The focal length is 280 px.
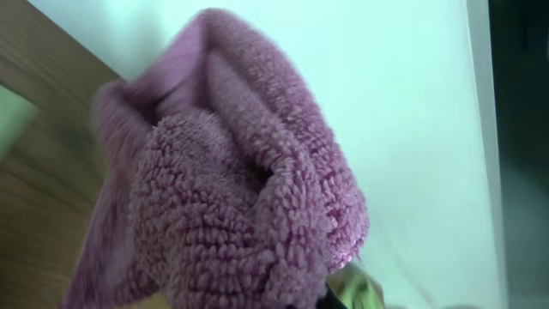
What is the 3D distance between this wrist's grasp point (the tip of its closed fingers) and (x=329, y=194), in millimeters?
32

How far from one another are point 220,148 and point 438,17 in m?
0.375

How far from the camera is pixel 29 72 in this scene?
0.251 m

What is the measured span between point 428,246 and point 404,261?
0.092 m

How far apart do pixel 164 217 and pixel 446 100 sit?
17.84 inches

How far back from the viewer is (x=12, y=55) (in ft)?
0.800

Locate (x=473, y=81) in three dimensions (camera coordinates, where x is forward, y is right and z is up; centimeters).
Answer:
(40.0, 28.6, 10.6)

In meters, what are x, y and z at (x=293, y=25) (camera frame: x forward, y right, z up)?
(0.310, 0.019, 0.145)

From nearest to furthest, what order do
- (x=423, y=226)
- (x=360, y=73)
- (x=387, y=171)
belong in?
(x=360, y=73) < (x=387, y=171) < (x=423, y=226)

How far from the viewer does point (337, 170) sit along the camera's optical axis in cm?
8.3

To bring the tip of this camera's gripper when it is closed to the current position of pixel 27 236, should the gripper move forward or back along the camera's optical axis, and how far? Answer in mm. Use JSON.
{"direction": "forward", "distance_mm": 127}

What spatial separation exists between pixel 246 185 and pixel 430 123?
0.440m

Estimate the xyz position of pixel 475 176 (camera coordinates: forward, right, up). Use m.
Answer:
(0.528, 0.381, -0.041)

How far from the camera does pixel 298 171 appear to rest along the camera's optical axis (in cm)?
7.3

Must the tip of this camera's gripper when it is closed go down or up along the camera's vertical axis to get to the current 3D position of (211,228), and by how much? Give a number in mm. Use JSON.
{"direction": "up", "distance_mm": 16}

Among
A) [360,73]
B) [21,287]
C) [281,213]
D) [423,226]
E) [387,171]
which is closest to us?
[281,213]

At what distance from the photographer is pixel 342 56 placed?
0.342 m

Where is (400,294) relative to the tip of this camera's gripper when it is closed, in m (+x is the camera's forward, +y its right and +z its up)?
(0.862, 0.428, -0.450)

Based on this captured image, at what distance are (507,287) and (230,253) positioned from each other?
3.786ft

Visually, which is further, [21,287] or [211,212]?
[21,287]

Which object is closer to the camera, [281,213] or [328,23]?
[281,213]

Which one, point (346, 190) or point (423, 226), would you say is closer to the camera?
point (346, 190)

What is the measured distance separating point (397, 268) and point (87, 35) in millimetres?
882

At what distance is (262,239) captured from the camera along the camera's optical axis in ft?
0.212

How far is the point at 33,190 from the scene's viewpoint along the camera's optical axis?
0.765 feet

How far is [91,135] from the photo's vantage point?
0.284m

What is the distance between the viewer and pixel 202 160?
0.255 feet
